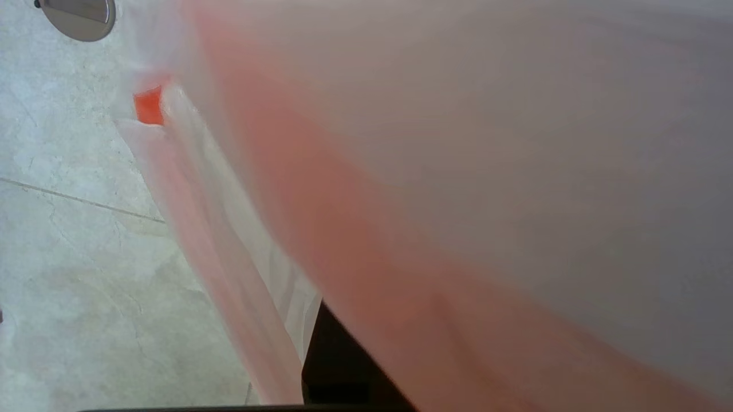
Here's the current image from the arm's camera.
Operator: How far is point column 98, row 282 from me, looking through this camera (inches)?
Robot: approx. 16.3 inches
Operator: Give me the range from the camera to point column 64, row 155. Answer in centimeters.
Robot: approx. 35.9 centimeters
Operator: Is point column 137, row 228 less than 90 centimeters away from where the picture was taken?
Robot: yes
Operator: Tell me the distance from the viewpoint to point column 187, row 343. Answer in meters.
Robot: approx. 0.447 meters
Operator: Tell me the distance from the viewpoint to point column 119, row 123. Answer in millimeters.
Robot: approx. 349 millimeters
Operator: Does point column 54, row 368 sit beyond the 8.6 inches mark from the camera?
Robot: yes
